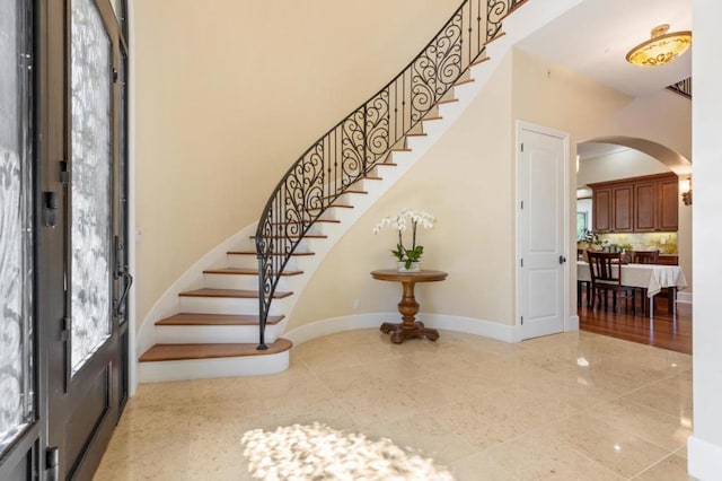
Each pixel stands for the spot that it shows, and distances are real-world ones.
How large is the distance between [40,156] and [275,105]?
403 cm

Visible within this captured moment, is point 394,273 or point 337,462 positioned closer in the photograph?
point 337,462

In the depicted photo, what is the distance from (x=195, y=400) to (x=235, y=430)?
579 millimetres

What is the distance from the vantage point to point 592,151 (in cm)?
858

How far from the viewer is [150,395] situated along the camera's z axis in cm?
253

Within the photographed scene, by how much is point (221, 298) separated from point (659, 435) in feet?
11.6

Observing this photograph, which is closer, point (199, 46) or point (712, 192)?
point (712, 192)

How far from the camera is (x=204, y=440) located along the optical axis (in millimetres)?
1989

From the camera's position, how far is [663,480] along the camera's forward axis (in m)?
1.65

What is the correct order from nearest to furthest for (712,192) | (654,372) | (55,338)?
1. (55,338)
2. (712,192)
3. (654,372)

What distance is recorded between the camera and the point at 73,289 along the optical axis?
60.4 inches

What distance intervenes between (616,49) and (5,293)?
17.9ft

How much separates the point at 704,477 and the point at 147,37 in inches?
198

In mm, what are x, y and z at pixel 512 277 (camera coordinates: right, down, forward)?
(1782, 431, 3924)

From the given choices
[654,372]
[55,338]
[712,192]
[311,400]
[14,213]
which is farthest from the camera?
[654,372]

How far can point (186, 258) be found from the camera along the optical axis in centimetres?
367

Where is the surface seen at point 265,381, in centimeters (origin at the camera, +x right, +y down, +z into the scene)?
(-81, 119, 282)

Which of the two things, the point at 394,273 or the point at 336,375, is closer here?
the point at 336,375

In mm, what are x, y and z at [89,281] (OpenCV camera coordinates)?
(-1402, 213, 1727)

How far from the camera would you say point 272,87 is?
4.76m

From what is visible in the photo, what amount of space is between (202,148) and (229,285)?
161cm

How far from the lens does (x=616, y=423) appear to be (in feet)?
7.06

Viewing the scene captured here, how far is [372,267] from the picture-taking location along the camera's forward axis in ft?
14.5
